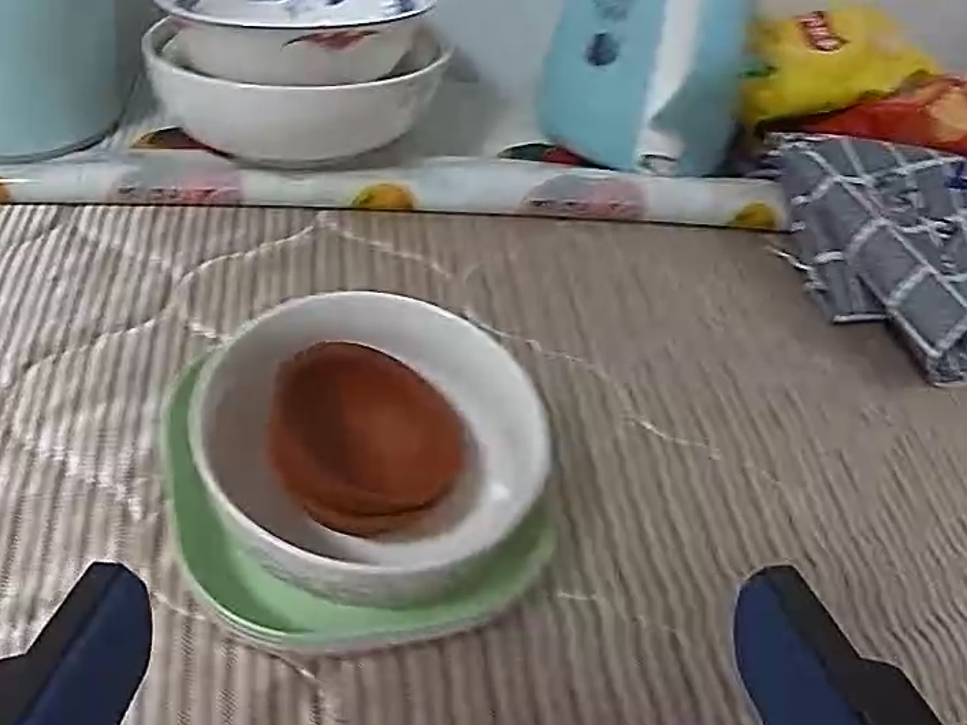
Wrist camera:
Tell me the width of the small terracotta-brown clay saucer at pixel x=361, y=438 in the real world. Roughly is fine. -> 7 centimetres
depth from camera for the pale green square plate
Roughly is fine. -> 27 centimetres
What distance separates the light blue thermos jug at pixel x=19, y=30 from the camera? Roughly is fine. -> 44 centimetres
